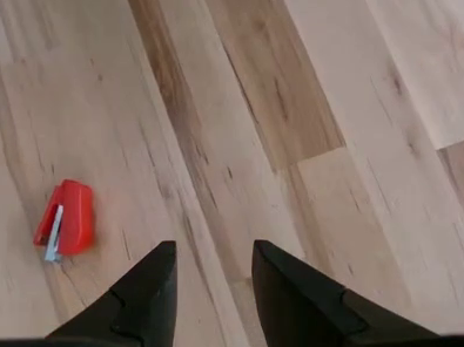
Prompt: Estimate the small red stapler's real width, not how big it looks in the image.
Response: About 2.6cm across.

Prompt: Need to know how long the small red stapler is before moving on.
Response: I'd say 3.9cm.

Prompt: Tell me how far into the scene the small red stapler sits, measured from the camera.
Response: Close to 19.9cm.

